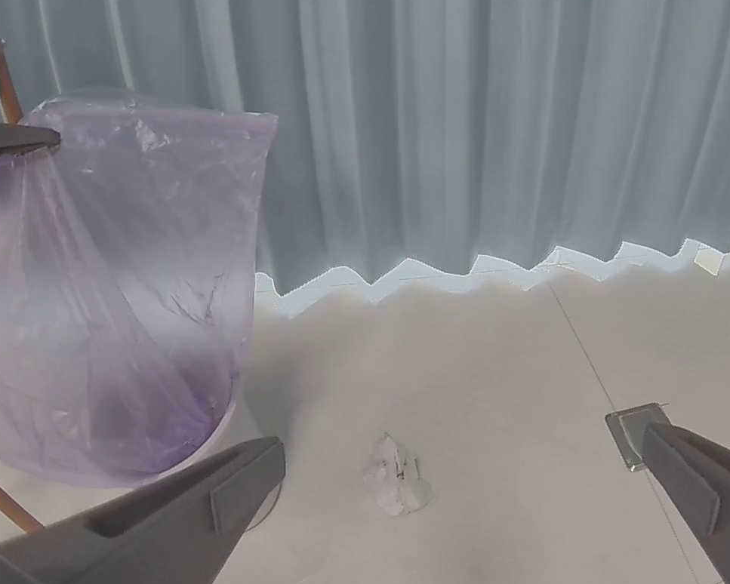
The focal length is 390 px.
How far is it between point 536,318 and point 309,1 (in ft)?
2.620

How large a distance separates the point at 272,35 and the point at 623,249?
0.996 meters

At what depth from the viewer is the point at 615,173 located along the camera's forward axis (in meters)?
0.732

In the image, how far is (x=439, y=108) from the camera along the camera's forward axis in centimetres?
69.3

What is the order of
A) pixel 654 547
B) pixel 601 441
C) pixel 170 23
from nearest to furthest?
pixel 654 547 < pixel 601 441 < pixel 170 23

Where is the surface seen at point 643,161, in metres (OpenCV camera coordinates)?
(0.619, -0.294, 0.701)

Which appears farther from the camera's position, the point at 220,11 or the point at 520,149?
the point at 520,149

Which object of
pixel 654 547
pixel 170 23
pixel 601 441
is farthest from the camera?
pixel 170 23

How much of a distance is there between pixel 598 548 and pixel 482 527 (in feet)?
0.557

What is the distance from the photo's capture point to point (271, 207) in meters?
0.822

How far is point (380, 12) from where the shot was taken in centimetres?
61.1

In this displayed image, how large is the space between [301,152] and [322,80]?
15.8 centimetres

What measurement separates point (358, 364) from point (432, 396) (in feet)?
0.560

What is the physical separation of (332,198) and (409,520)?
2.168ft

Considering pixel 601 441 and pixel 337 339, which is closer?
pixel 601 441

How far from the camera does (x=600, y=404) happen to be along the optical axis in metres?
0.604

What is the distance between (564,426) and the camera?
1.948 ft

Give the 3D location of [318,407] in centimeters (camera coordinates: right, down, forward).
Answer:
(-9.0, 21.2, 73.4)

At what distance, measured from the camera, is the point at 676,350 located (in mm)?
636

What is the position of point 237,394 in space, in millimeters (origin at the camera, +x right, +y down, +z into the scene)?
(-153, 121, 467)

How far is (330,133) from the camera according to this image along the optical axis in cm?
78.4

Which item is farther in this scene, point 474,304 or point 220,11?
point 474,304

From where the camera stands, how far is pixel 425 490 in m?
0.559
